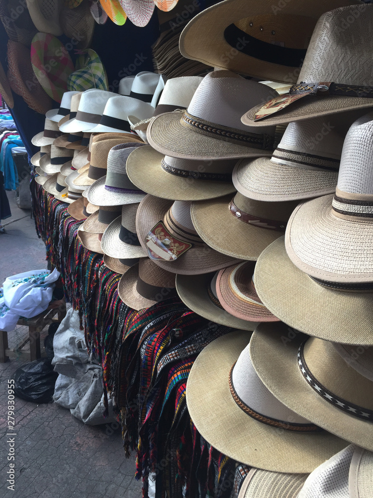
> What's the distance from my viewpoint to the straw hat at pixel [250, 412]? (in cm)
103.1 centimeters
